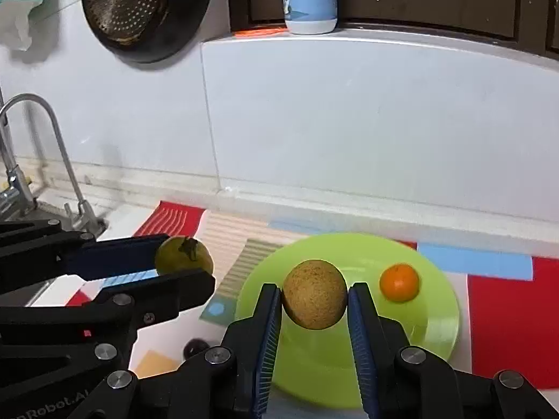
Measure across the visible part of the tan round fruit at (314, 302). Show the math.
Real span ≈ 2.5 cm
Endpoints: (314, 259), (314, 329)
Span in the image = 329 - 259 = 70 px
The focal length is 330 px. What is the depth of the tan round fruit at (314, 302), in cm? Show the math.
Distance = focal length * real span / span in the image = 330 * 2.5 / 70 = 11.8 cm
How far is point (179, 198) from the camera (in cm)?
46.2
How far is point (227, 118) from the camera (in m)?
0.389
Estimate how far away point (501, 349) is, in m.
0.266
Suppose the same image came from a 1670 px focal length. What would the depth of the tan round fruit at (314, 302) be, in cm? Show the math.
Distance = focal length * real span / span in the image = 1670 * 2.5 / 70 = 59.6 cm
